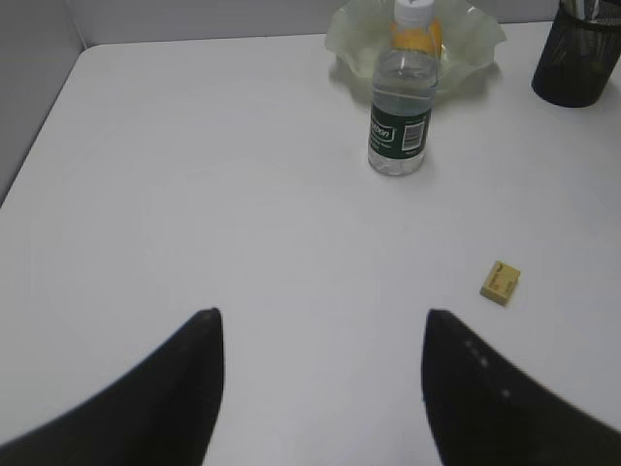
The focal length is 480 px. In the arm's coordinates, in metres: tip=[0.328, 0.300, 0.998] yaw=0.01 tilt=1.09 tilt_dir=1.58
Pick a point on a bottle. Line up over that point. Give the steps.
Bottle: pixel (400, 111)
Going straight down, the gripper lands: below the picture
Gap right in the picture ≈ 0.077 m
Gap up in the picture ≈ 0.306 m
Picture right, in the arm's axes = (cos(yaw), sin(yaw)) = (cos(0.01), sin(0.01)) = (1.000, 0.010)
Picture up, in the arm's axes = (-sin(yaw), cos(yaw)) = (-0.010, 1.000)
Move = gap right * picture right + gap up * picture up = 0.077 * (1.000, 0.010) + 0.306 * (-0.010, 1.000) = (0.074, 0.307) m
New position = tip + move = (0.328, 0.300) + (0.074, 0.307) = (0.402, 0.607) m
Length of the move = sqrt(0.074^2 + 0.307^2) = 0.316 m
Already lined up (within 0.02 m)? 0.316 >= 0.02, so no
